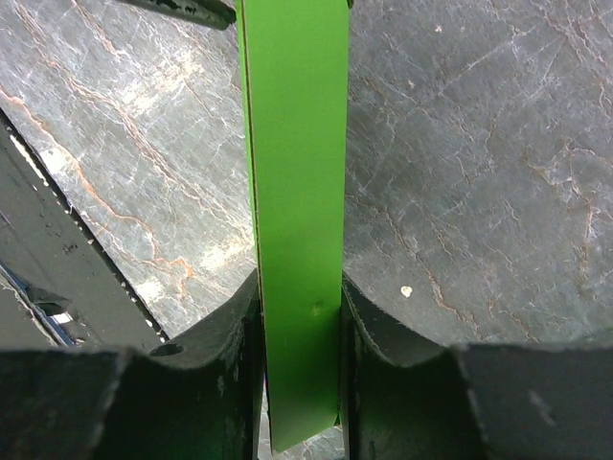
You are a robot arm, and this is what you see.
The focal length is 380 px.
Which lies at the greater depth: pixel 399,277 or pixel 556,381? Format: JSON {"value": "pixel 399,277"}
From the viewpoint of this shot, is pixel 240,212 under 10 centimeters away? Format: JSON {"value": false}
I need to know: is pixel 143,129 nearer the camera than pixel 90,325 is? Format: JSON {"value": true}
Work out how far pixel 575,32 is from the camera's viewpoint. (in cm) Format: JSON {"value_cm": 16.8}
